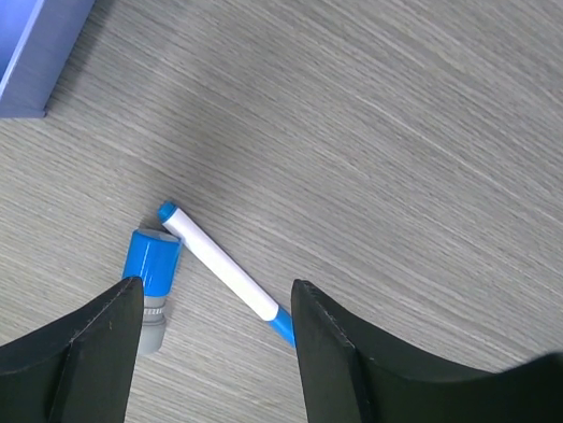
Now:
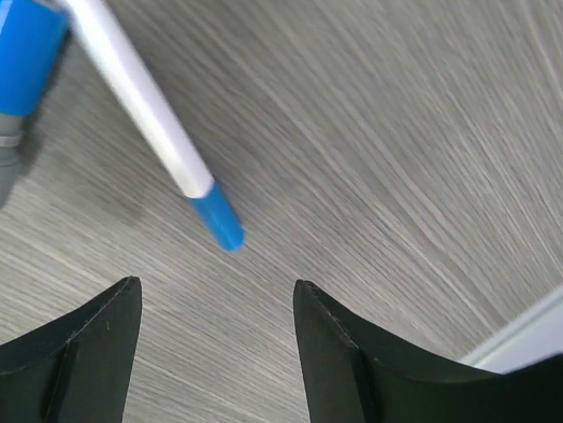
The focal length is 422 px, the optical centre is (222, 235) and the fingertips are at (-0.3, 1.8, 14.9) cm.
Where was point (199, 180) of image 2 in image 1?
[269, 308]
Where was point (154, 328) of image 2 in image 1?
[262, 418]
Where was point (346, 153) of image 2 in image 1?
[364, 269]
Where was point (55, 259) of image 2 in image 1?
[189, 376]
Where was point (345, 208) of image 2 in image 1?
[377, 305]
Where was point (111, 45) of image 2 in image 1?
[205, 247]
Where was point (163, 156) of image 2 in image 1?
[242, 297]
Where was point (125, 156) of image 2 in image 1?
[221, 303]
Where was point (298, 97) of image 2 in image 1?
[319, 244]
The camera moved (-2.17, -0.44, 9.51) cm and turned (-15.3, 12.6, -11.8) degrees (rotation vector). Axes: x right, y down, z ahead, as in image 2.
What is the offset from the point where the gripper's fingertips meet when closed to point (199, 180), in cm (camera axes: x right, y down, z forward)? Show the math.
In image 1: (269, 308)
Lens distortion: small
Without the rotation = (269, 308) rotated by (15.3, -12.6, 11.8) degrees = (172, 193)
Disparity in x = 172 - 199 = -27 px
Pixels from centre = 172 - 222 = -50 px
Depth = (focal length · move right - pixels from centre · move ahead) / disparity = (422 · (-2.17) - (-50) · 9.51) / (-27) = (-915.74 - (-475.5)) / (-27) = -440.24 / (-27) = 16.3 cm
Right of the camera = (x - centre x) · depth / focal length = (199 - 222) · 16.3 / 422 = -0.9 cm
Down from the camera = (y - centre y) · depth / focal length = (180 - 235) · 16.3 / 422 = -2.1 cm
From the fingertips = (right, down, depth) - fingertips = (-0.9, -2.1, 16.3) - (-0.3, 1.8, 14.9) = (-0.6, -3.9, 1.4) cm
If I closed now, would that point be between the fingertips? no
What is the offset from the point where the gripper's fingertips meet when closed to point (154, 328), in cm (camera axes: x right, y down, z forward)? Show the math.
In image 1: (262, 418)
Lens distortion: small
Without the rotation = (262, 418) rotated by (15.3, -12.6, 11.8) degrees = (145, 292)
Disparity in y = 292 - 328 = -36 px
Pixels from centre = 292 - 235 = 57 px
Depth = (focal length · move down - pixels from centre · move ahead) / disparity = (422 · (-0.44) - 57 · 9.51) / (-36) = (-185.68 - 542.07) / (-36) = -727.75 / (-36) = 20.2 cm
Right of the camera = (x - centre x) · depth / focal length = (154 - 222) · 20.2 / 422 = -3.3 cm
Down from the camera = (y - centre y) · depth / focal length = (328 - 235) · 20.2 / 422 = 4.5 cm
From the fingertips = (right, down, depth) - fingertips = (-3.3, 4.5, 20.2) - (-0.3, 1.8, 14.9) = (-3.0, 2.7, 5.3) cm
If I closed now, would that point be between the fingertips? no
